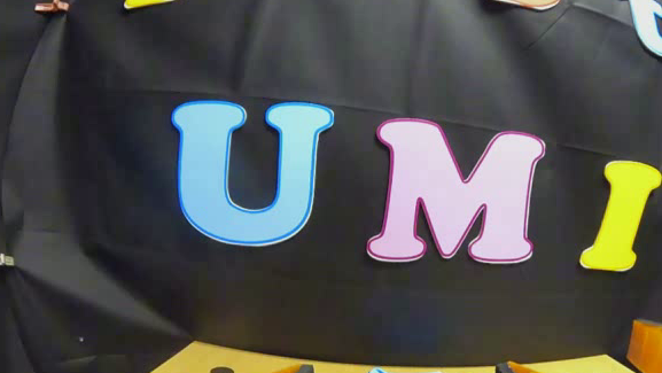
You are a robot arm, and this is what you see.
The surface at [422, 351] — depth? 28.9 inches.
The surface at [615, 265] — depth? 25.8 inches.
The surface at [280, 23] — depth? 27.6 inches.
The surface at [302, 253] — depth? 27.9 inches.
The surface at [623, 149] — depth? 25.2 inches.
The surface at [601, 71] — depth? 25.1 inches.
